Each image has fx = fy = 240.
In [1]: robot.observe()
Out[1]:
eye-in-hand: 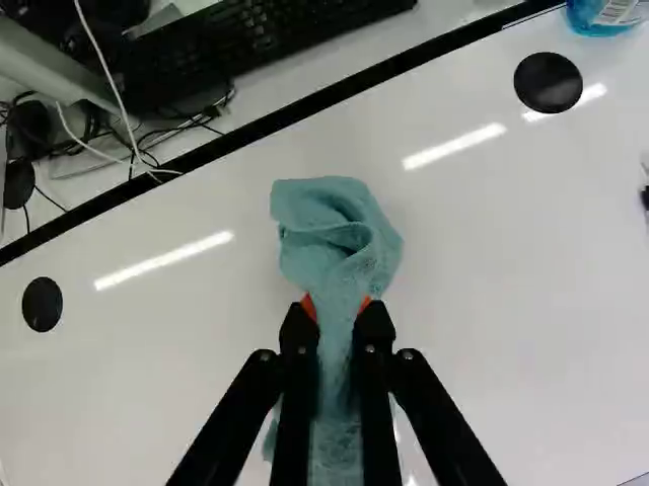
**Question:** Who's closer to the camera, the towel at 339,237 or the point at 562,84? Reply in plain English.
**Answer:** The towel at 339,237 is nearer the lens.

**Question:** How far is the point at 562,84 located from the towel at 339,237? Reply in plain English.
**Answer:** That's roughly 0.400 m.

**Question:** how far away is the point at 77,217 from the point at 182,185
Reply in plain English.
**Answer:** Approximately 0.197 m.

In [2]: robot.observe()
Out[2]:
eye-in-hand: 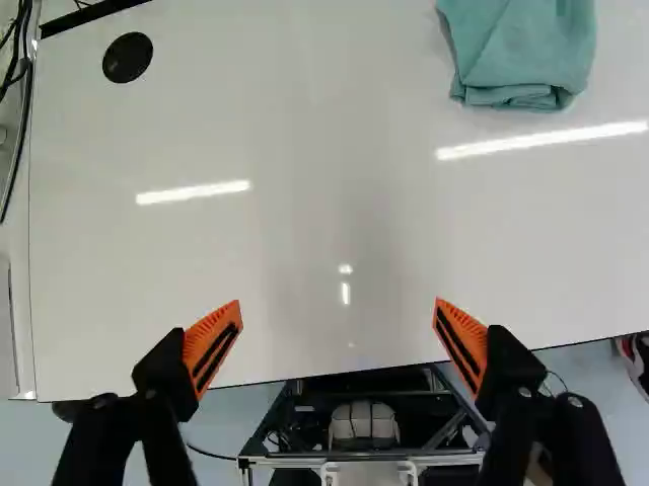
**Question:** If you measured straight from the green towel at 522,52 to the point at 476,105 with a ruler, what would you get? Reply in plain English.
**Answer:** I'd say 0.064 m.

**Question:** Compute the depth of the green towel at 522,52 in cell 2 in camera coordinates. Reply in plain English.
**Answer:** Maybe 0.261 m.

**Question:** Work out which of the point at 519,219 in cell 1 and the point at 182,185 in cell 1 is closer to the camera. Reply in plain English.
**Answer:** That's the point at 519,219 in cell 1.

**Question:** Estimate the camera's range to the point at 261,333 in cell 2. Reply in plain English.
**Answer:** The depth is 0.307 m.

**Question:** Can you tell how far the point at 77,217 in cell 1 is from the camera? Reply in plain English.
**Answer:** It's roughly 0.390 m from the lens.

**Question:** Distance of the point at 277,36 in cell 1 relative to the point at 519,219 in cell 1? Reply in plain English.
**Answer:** Close to 0.410 m.

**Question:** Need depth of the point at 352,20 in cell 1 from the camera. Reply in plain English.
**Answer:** Somewhere near 0.331 m.

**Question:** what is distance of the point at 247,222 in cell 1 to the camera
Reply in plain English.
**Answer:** 0.352 m from the camera.

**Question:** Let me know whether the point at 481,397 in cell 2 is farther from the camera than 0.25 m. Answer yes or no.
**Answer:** no

